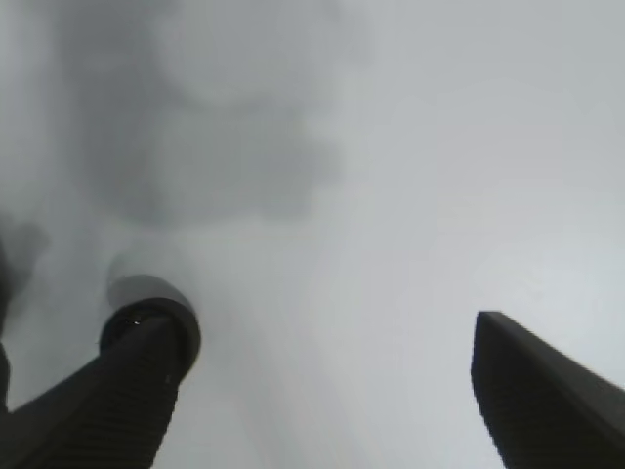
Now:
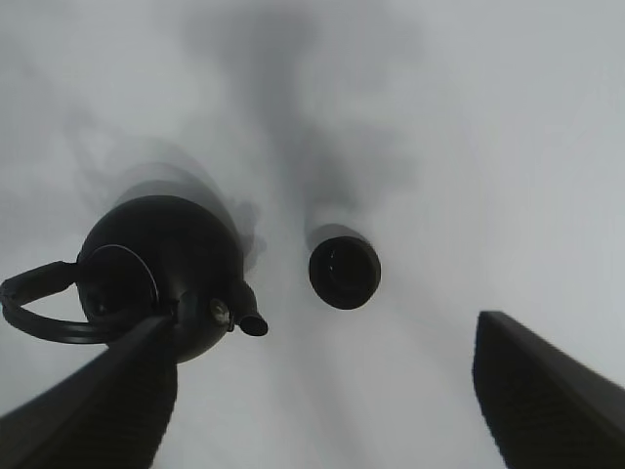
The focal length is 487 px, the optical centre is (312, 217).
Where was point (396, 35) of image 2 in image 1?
[273, 51]
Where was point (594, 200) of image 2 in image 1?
[454, 296]
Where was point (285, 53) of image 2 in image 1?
[120, 29]
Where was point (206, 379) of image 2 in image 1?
out of view
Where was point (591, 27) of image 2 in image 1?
[486, 107]
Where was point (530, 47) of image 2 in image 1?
[421, 111]
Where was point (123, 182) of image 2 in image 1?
out of view
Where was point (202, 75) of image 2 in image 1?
out of view
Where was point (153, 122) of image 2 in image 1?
out of view
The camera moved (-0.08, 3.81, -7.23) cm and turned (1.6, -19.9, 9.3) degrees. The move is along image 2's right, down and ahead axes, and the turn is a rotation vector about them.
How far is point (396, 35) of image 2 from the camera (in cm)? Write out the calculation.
Same point in image 1: (273, 51)
Lens distortion: small
Corrected for the turn = (273, 51) rotated by (-1.6, 19.9, -9.3) degrees = (418, 57)
Shift in x = 418 - 396 = 22 px
Pixels from centre = 418 - 312 = 106 px
Depth = (focal length × move right - pixels from centre × move ahead) / shift = (487 × (-0.08) - 106 × (-7.23)) / 22 = (-38.96 - (-766.38)) / 22 = 727.42 / 22 = 33.1 cm
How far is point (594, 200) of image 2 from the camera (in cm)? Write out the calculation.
Same point in image 1: (454, 296)
Lens distortion: small
Corrected for the turn = (454, 296) rotated by (-1.6, 19.9, -9.3) degrees = (684, 282)
Shift in x = 684 - 594 = 90 px
Pixels from centre = 684 - 312 = 372 px
Depth = (focal length × move right - pixels from centre × move ahead) / shift = (487 × (-0.08) - 372 × (-7.23)) / 90 = (-38.96 - (-2689.56)) / 90 = 2650.6 / 90 = 29.5 cm
